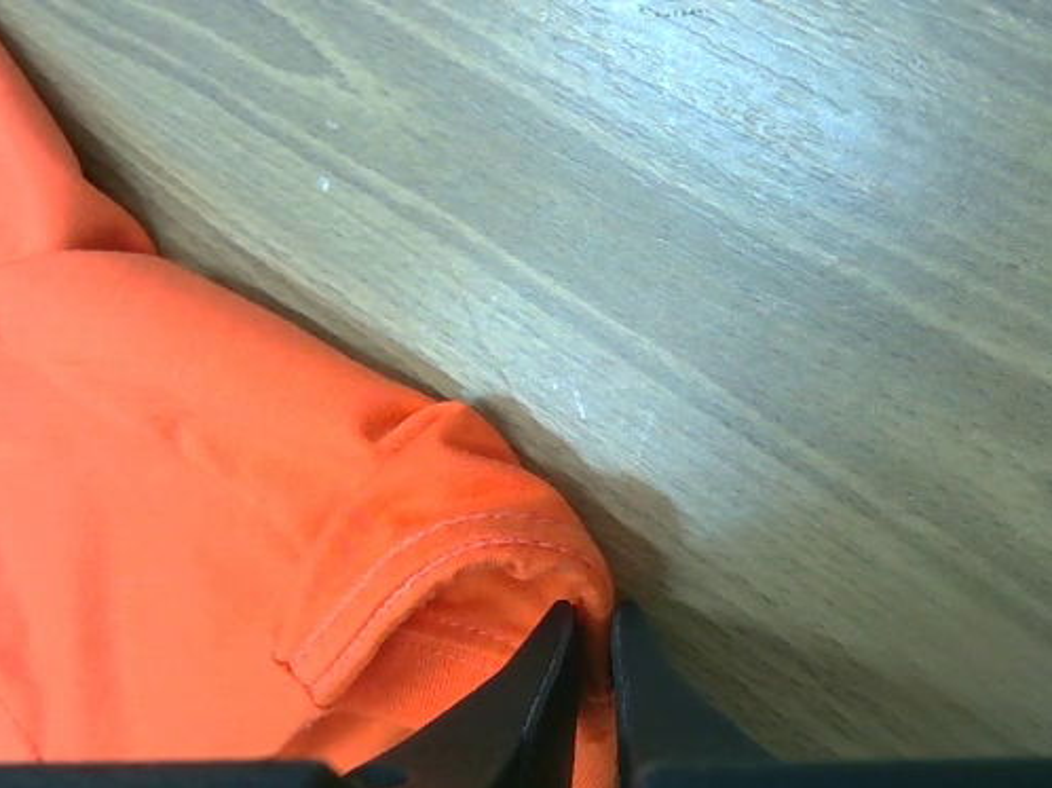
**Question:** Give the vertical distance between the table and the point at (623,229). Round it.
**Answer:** ~0 centimeters.

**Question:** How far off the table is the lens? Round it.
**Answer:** ~13 centimeters.

